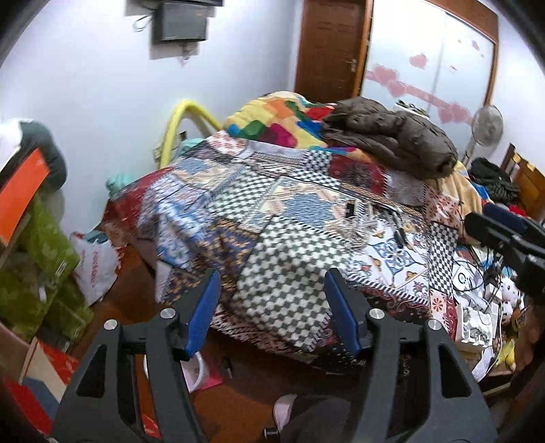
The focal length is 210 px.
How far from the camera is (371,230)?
46.6 centimetres

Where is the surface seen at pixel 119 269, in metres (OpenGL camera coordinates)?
(-0.757, -0.248, -0.809)

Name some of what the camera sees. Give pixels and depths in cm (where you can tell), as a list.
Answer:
- white trash bin (198, 369)
- wooden door (330, 48): 201.0 cm
- white plastic bag (95, 266): 65.5 cm
- patchwork bed (289, 218): 48.1 cm
- colourful blanket (280, 116): 83.9 cm
- brown jacket (391, 139): 58.4 cm

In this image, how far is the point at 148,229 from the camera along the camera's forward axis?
1.432ft

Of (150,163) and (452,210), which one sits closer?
(452,210)

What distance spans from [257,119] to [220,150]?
0.22 metres

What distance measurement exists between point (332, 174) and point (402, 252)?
37.7 cm

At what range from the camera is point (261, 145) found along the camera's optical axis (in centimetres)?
81.2

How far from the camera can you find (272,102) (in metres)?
0.89

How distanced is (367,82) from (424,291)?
218.6cm

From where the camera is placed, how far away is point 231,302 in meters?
0.41

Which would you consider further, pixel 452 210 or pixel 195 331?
pixel 452 210

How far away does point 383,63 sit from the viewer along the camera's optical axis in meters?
1.47

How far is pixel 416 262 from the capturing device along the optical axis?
397 millimetres

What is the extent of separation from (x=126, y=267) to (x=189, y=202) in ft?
2.32

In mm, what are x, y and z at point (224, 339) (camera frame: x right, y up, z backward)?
(-179, -444, -672)

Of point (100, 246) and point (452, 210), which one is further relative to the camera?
point (100, 246)

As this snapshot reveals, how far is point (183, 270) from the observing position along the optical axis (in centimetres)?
42.2
